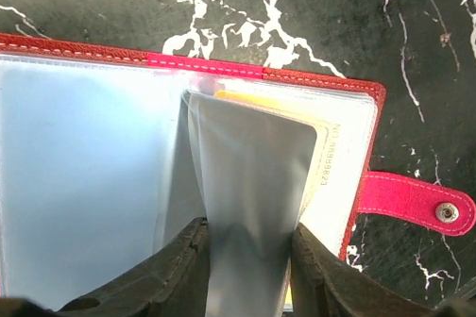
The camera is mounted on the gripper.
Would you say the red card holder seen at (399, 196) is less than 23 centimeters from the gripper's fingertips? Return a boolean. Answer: True
